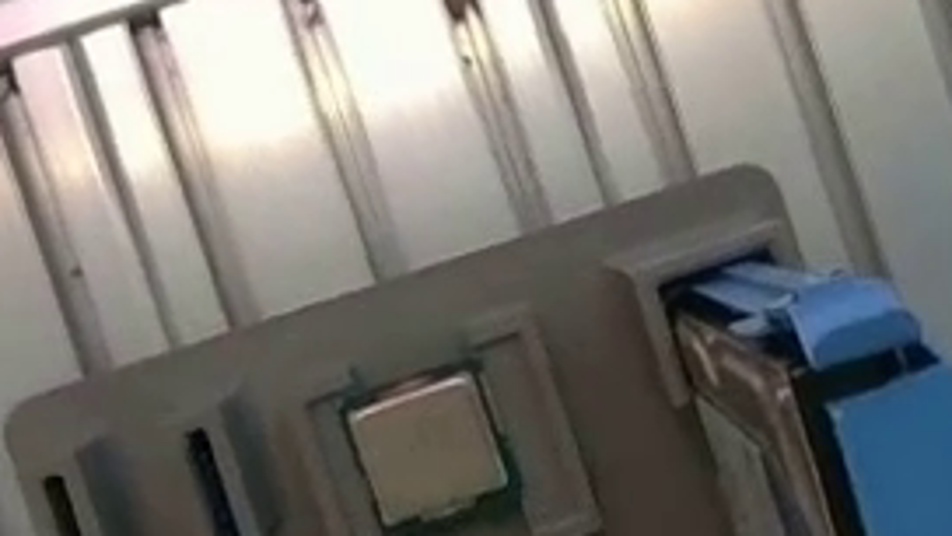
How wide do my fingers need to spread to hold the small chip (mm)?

33 millimetres

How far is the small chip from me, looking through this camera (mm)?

342 millimetres

